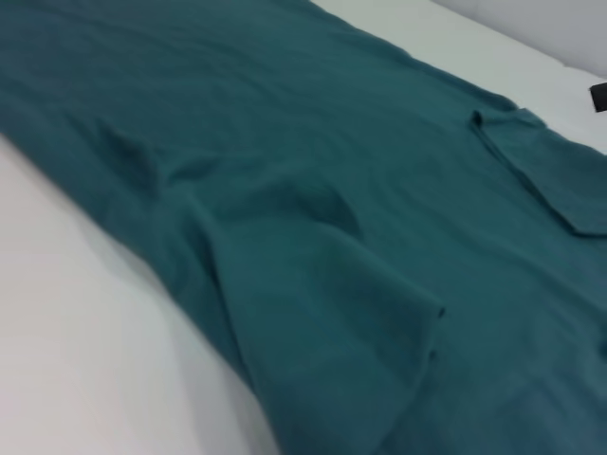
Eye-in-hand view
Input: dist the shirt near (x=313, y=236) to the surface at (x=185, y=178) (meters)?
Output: 0.088 m
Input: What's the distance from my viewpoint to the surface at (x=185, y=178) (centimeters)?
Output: 35.1 cm
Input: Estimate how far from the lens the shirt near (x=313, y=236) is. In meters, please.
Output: 0.326 m
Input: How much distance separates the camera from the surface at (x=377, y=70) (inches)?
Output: 24.8 in
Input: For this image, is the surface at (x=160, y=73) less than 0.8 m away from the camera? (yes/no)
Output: yes
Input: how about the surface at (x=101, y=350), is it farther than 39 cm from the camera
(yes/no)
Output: no
